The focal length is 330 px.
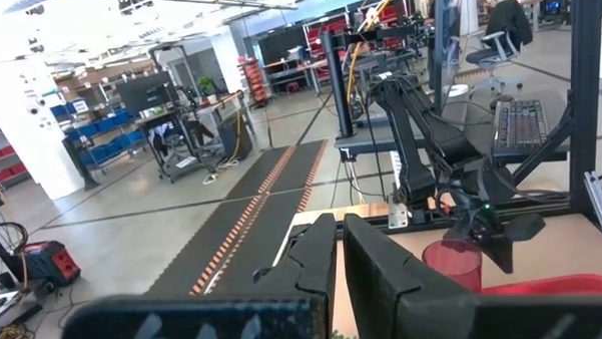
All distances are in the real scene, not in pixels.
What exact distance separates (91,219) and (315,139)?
10.607 ft

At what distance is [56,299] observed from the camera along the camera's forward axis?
2815mm

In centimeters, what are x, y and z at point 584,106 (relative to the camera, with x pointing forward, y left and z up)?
(64.6, -58.4, 12.9)

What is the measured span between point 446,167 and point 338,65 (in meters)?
0.688

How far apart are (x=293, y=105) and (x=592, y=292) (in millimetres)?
6408

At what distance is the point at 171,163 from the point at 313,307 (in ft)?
18.689

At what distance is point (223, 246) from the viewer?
2826 millimetres

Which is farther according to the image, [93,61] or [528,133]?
[93,61]

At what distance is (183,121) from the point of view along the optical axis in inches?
195.44

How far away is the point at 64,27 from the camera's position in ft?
17.303

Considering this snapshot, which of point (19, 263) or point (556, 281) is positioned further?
point (19, 263)

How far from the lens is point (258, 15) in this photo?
234.99 inches

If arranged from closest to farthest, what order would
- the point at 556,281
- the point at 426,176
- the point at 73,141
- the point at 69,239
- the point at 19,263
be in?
the point at 556,281, the point at 426,176, the point at 19,263, the point at 69,239, the point at 73,141

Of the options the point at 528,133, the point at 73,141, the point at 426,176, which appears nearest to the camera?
the point at 426,176

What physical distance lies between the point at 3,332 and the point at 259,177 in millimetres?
2610

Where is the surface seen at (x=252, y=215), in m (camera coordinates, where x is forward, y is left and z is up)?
(3.182, 0.468, -0.445)

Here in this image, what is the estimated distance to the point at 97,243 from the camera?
362.7 cm

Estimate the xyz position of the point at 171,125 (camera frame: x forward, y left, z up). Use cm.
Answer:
(522.3, 206.2, 69.6)

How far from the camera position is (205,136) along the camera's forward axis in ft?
17.799

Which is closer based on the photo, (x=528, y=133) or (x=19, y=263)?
(x=528, y=133)

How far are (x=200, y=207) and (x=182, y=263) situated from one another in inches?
40.85

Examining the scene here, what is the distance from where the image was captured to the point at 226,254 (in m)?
2.694

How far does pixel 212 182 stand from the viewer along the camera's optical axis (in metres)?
4.392
